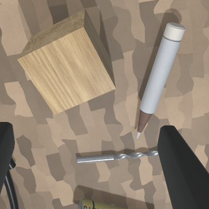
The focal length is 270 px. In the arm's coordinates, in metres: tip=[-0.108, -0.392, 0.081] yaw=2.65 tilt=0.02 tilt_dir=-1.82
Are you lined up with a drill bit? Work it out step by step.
Drill bit: pixel (114, 157)
Spot straight below the gripper: (87, 90)
Gap right in the picture ≈ 0.022 m
Gap up in the picture ≈ -0.080 m
Picture right, in the arm's axes = (cos(yaw), sin(yaw)) = (cos(2.65), sin(2.65)) = (-0.882, 0.472)
Picture up, in the arm's axes = (-sin(yaw), cos(yaw)) = (-0.472, -0.882)
Move = gap right · picture right + gap up · picture up = 0.022 · (-0.882, 0.472) + (-0.080) · (-0.472, -0.882) = (0.018, 0.081) m
Target = tip + move = (-0.108, -0.392) + (0.018, 0.081) = (-0.090, -0.311) m
Length of the move = √(0.018² + 0.081²) = 0.083 m
Lined up (within 0.02 m)? 0.083 ≥ 0.02, so no
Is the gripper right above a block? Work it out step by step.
Block: pixel (68, 63)
Spot straight below the gripper: (87, 90)
Gap right in the picture ≈ -0.011 m
Gap up in the picture ≈ 0.016 m
Picture right, in the arm's axes = (cos(yaw), sin(yaw)) = (cos(2.65), sin(2.65)) = (-0.882, 0.472)
Picture up, in the arm's axes = (-sin(yaw), cos(yaw)) = (-0.472, -0.882)
Move = gap right · picture right + gap up · picture up = -0.011 · (-0.882, 0.472) + 0.016 · (-0.472, -0.882) = (0.002, -0.019) m
Target = tip + move = (-0.108, -0.392) + (0.002, -0.019) = (-0.106, -0.411) m
Length of the move = √(0.002² + (-0.019)²) = 0.019 m
Lined up (within 0.02 m)? 0.019 < 0.02, so yes
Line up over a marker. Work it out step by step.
Marker: pixel (160, 72)
Spot straight below the gripper: (87, 90)
Gap right in the picture ≈ 0.046 m
Gap up in the picture ≈ -0.001 m
Picture right, in the arm's axes = (cos(yaw), sin(yaw)) = (cos(2.65), sin(2.65)) = (-0.882, 0.472)
Picture up, in the arm's axes = (-sin(yaw), cos(yaw)) = (-0.472, -0.882)
Move = gap right · picture right + gap up · picture up = 0.046 · (-0.882, 0.472) + (-0.001) · (-0.472, -0.882) = (-0.040, 0.023) m
Target = tip + move = (-0.108, -0.392) + (-0.040, 0.023) = (-0.148, -0.369) m
Length of the move = √((-0.040)² + 0.023²) = 0.046 m
Lined up already (within 0.02 m)? 0.046 ≥ 0.02, so no
